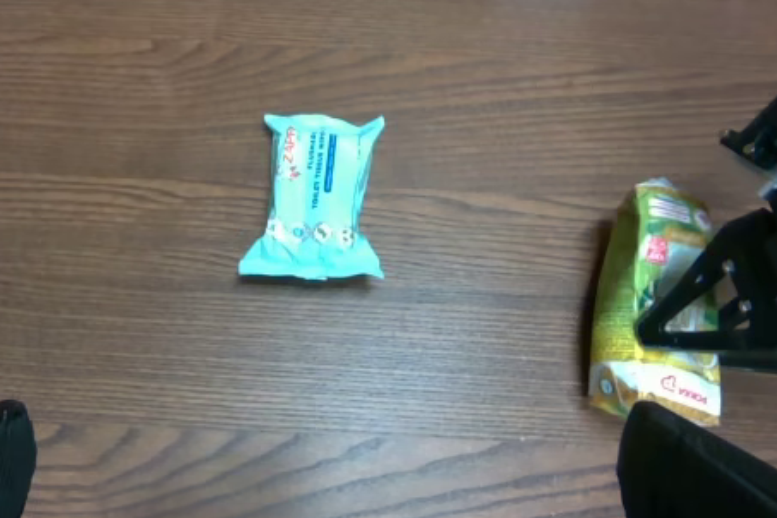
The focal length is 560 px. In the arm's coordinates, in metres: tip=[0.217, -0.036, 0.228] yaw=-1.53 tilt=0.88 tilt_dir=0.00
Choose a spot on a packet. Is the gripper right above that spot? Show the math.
Packet: pixel (313, 246)
Spot straight below the gripper: (289, 470)
Gap right in the image ≈ 0.010 m
Gap up in the image ≈ 0.126 m
Image right, in the arm's axes = (cos(yaw), sin(yaw)) = (cos(-1.53), sin(-1.53)) = (0.041, -0.999)
Image up, in the arm's axes = (-sin(yaw), cos(yaw)) = (0.999, 0.041)
Move = gap right × image right + gap up × image up = 0.010 × (0.041, -0.999) + 0.126 × (0.999, 0.041) = (0.126, -0.005) m
New position = tip + move = (0.217, -0.036) + (0.126, -0.005) = (0.343, -0.041) m
Distance to move = √(0.126² + (-0.005)²) = 0.126 m
Lined up (within 0.02 m)? 0.126 ≥ 0.02, so no
